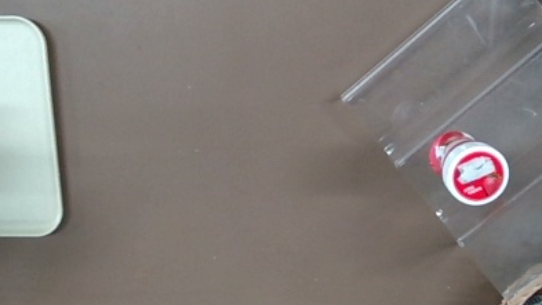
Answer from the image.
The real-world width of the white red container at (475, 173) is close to 0.047 m.
